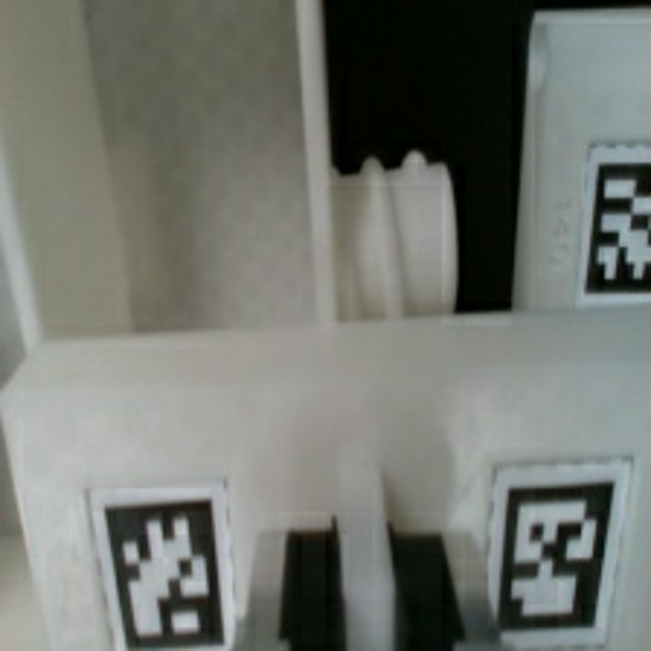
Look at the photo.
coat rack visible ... false
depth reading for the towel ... not in view
dist the ribbed white peg at x=399, y=248 to the spot at pixel x=417, y=382 ... 2.6 cm
the spot at pixel x=123, y=190 z-depth ... 12.7 cm
